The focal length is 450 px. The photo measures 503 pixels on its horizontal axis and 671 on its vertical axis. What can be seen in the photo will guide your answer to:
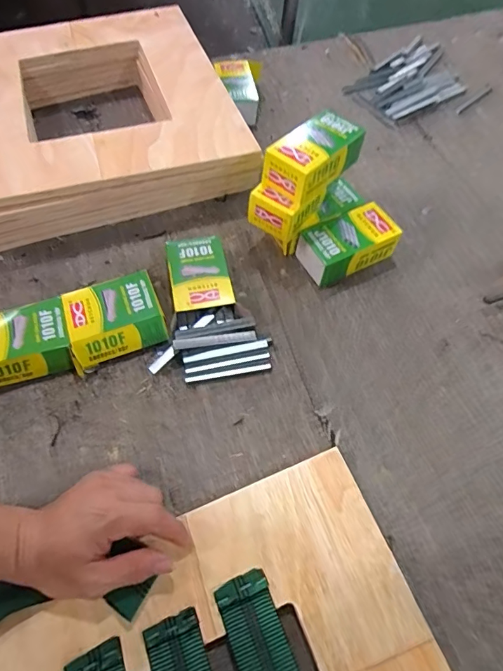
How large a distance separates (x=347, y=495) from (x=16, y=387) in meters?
0.377

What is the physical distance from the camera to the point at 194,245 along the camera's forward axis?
581 millimetres

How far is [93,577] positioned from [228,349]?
0.849 feet

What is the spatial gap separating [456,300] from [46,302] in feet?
1.719

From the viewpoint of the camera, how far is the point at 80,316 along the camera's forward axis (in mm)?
530

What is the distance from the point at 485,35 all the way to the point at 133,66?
2.440 ft

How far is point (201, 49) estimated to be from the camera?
0.724 metres

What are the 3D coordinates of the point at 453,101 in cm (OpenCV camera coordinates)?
(36.5, -42.5, 80.2)

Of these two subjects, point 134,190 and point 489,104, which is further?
point 489,104

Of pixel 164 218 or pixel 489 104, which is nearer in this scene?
pixel 164 218

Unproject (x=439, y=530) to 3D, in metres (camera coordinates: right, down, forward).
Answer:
(0.180, 0.185, 0.484)

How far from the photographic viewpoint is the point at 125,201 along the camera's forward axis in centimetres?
59.5

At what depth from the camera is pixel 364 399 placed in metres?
0.533

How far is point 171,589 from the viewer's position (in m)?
0.423

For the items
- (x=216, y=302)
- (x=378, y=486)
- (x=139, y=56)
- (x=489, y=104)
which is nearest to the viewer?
(x=378, y=486)

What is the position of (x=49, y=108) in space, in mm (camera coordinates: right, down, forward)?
(-375, -422, 758)

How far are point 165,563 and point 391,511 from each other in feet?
0.746

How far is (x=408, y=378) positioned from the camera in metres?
0.553

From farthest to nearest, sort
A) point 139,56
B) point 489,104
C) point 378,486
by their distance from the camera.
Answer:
point 489,104
point 139,56
point 378,486

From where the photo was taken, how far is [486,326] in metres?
0.592

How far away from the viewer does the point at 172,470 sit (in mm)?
483

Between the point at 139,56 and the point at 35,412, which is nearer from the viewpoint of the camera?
the point at 35,412

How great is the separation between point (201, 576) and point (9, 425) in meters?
0.256
